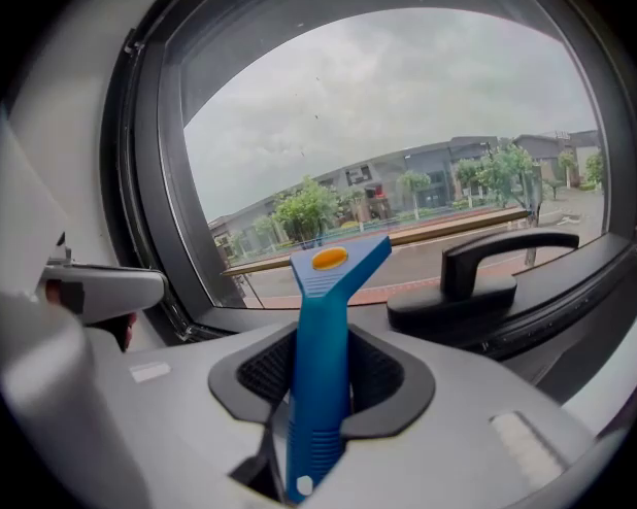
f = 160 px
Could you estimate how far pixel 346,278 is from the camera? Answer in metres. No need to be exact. The camera is 0.10m from pixel 346,278.
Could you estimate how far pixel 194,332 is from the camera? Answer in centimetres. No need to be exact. Depth: 21cm.
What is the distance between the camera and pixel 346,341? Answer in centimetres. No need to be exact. Roughly 8cm.
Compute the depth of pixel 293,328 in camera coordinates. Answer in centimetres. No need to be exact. Estimated at 9cm.
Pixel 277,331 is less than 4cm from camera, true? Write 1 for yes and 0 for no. 0
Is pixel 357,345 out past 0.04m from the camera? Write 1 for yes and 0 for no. 1
